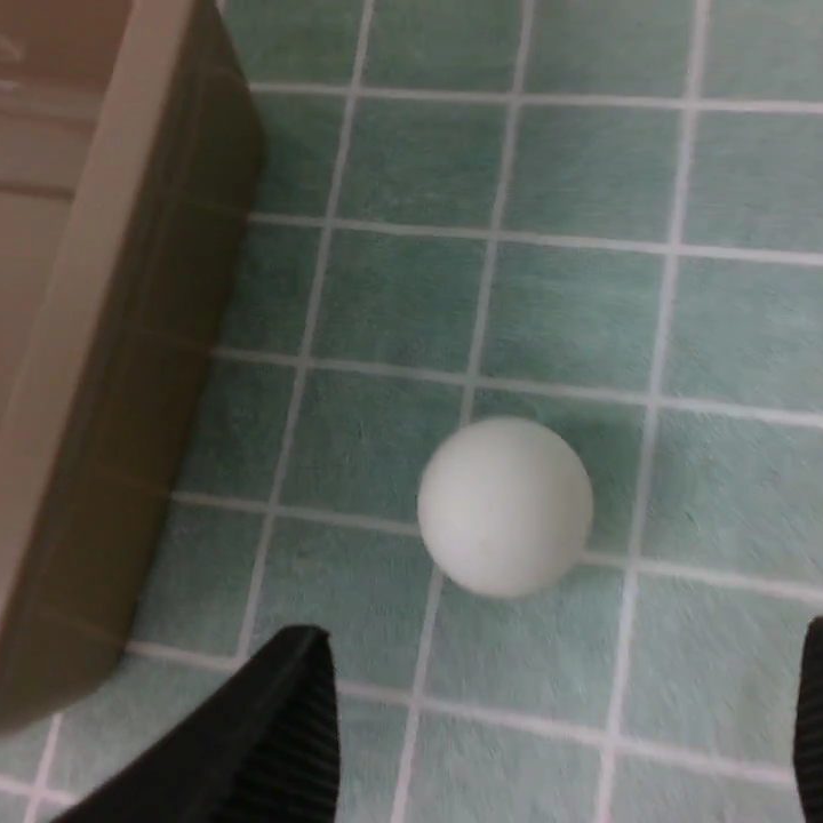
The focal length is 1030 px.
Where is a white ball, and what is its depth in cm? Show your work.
Position in the image: (503, 484)
Edge pixels: (504, 417), (504, 597)
Apparent span = 597 - 417 = 180 px
True span: about 4.0 cm
Distance = focal length * true span / apparent span = 1030 * 4.0 / 180 = 22.9 cm
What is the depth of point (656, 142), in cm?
27.6
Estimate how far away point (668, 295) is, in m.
0.265
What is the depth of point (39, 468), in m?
0.189
